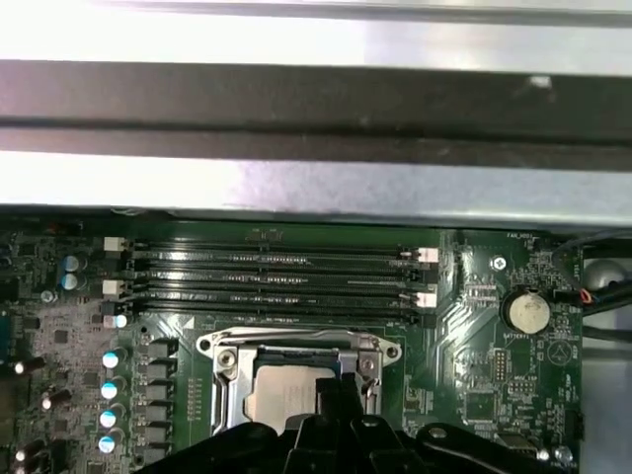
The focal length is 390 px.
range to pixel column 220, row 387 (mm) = 192
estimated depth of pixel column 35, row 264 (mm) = 200
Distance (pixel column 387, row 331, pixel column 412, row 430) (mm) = 51
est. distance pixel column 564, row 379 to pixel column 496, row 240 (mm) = 78
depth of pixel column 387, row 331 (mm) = 196
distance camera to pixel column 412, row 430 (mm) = 195
